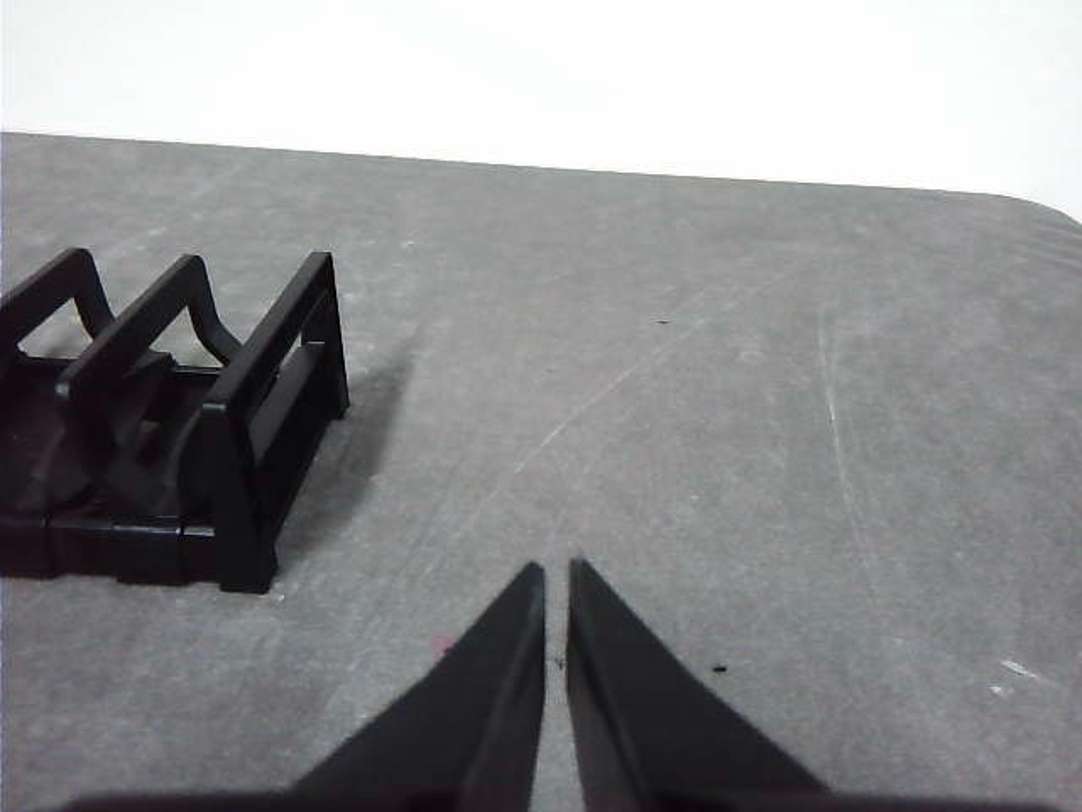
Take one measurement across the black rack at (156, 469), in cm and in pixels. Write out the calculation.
Real size ≈ 12.5 cm
Opposite edges: (170, 583), (175, 263)
Apparent size = sqrt((175 - 170)^2 + (583 - 263)^2) = 320 px
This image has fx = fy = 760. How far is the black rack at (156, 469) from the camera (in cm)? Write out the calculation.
Distance from the camera = focal length * real size / apparent size = 760 * 12.5 / 320 = 29.7 cm
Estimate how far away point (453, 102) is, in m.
0.677
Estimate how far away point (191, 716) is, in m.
0.228
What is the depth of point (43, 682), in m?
0.234
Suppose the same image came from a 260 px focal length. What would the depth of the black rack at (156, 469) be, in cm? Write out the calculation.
Distance from the camera = focal length * real size / apparent size = 260 * 12.5 / 320 = 10.2 cm
